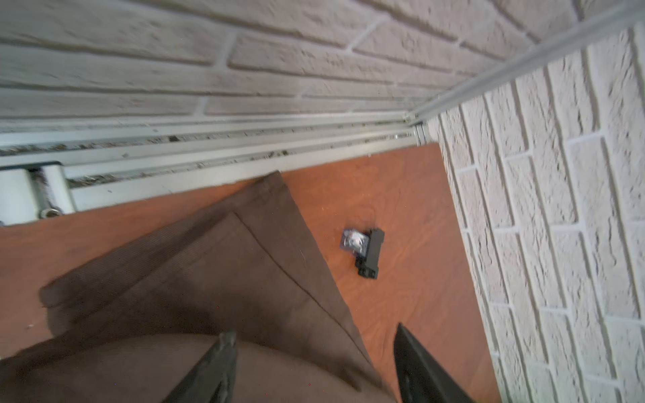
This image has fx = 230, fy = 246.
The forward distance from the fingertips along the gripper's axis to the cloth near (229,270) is 11.1 centimeters.
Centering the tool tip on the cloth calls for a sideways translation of 8.8 centimeters left.
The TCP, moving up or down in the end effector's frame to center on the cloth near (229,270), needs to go 6.8 centimeters down.
